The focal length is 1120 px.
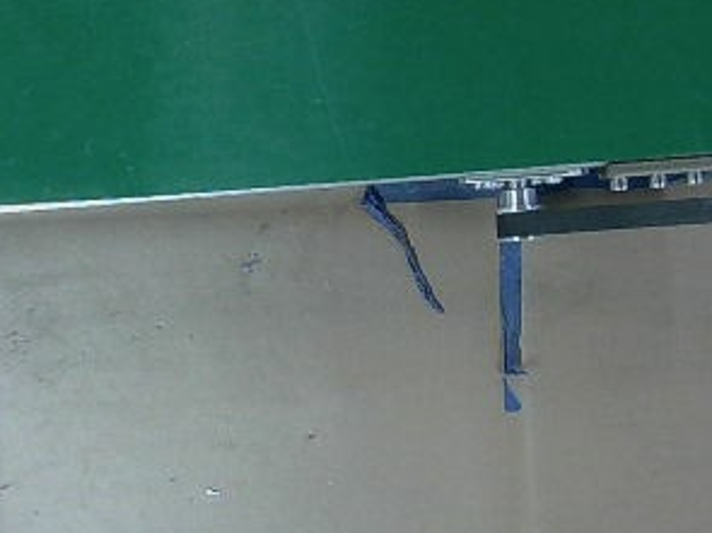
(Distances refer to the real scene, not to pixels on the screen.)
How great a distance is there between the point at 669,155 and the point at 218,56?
6.94 inches

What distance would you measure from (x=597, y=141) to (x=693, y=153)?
3.6 centimetres

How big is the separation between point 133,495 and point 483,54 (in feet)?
0.851

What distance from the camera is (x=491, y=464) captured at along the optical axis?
507mm

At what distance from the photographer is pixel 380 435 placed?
51.1 cm

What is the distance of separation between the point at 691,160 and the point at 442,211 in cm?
12.2

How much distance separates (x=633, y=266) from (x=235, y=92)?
0.633 ft

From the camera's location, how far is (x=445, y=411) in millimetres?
508

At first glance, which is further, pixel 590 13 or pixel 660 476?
pixel 660 476

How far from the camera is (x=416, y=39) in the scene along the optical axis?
1.412 ft

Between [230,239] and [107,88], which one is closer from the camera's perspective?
[107,88]

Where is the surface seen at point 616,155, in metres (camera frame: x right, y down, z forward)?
(0.098, -0.042, 0.423)

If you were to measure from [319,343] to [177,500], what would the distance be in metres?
0.099

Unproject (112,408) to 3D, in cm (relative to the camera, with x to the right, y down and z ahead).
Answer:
(-11.3, 6.6, 52.2)

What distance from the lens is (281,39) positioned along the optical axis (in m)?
0.435

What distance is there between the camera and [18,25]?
1.458 feet

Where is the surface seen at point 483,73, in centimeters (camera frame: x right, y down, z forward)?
(4.9, -7.3, 42.8)

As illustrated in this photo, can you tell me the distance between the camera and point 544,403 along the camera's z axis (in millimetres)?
504

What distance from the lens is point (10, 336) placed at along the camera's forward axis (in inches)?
20.64

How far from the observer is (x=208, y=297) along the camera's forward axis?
516 mm

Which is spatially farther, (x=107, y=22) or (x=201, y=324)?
(x=201, y=324)
